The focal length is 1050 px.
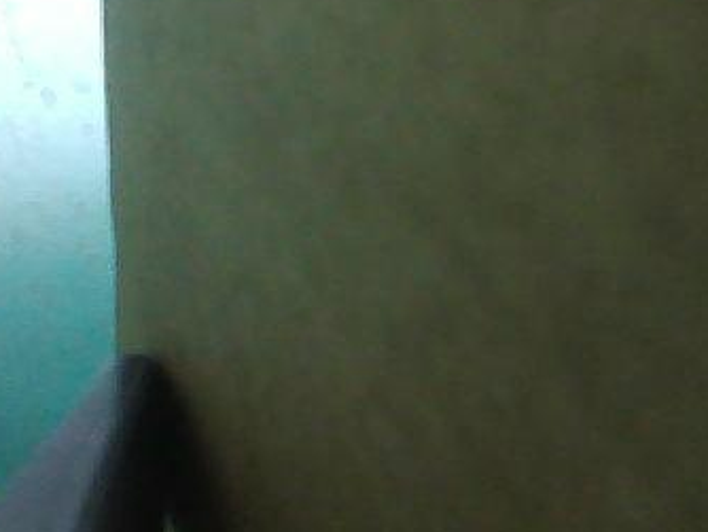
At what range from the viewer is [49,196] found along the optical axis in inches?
12.53

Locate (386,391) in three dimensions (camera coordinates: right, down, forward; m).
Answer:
(0.002, 0.008, 0.066)

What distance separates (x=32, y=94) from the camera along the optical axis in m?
0.320

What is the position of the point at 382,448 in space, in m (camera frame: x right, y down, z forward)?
(0.002, 0.011, 0.068)

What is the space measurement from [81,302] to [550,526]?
0.926 ft

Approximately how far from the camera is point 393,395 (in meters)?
0.065

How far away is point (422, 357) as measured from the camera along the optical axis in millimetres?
61

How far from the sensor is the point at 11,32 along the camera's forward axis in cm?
31.9

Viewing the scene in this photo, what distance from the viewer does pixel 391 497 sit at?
2.66 inches

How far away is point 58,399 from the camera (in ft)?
1.019

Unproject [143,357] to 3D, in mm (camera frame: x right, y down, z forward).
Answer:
(-23, 10, 114)

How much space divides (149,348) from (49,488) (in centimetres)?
3.2

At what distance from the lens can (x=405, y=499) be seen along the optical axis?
6.6 centimetres

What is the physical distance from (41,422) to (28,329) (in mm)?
27

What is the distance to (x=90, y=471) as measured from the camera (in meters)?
0.090

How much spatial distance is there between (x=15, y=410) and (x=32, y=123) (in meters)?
0.087
